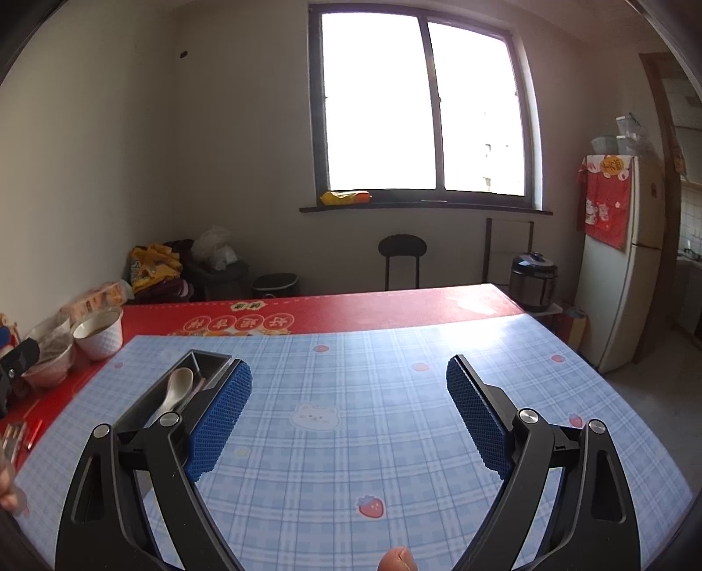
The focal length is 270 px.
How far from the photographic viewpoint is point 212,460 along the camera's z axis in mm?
68

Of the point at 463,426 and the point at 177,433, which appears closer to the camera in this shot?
the point at 177,433

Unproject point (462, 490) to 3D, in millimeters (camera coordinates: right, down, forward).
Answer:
(120, 205, 205)

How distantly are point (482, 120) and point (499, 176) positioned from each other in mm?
388

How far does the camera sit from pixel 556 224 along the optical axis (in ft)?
4.476

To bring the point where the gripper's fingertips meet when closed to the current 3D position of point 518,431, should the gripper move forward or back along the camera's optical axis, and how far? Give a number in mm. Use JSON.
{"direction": "back", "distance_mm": 68}

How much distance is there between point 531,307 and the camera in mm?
1142

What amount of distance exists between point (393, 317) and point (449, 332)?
131 mm

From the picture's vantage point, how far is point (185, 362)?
395 millimetres

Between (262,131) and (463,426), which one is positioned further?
(262,131)

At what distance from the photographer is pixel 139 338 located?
0.527 metres

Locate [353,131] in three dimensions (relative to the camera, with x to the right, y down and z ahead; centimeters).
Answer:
(4.0, -89.4, 132.9)

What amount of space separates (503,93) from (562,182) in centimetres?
71.4

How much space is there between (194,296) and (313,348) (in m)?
0.880

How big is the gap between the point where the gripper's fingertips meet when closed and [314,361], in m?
0.339

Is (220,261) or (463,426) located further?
(220,261)

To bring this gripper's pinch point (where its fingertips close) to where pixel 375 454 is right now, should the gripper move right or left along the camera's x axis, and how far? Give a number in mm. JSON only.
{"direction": "right", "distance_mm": 33}

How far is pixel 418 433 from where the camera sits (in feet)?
0.959

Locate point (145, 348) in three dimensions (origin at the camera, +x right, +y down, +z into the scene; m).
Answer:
(-0.461, 0.130, 0.488)

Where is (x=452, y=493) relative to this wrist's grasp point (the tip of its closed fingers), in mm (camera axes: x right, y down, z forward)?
(107, 169, 75)

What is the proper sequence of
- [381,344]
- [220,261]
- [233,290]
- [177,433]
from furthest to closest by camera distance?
[233,290], [220,261], [381,344], [177,433]

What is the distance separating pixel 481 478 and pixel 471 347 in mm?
272

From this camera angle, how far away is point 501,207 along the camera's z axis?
135.0 cm

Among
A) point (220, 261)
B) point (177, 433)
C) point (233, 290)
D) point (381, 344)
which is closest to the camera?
point (177, 433)

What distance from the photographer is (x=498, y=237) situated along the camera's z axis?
1405 millimetres

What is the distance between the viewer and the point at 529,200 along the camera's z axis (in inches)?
56.54

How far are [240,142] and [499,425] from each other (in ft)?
5.029
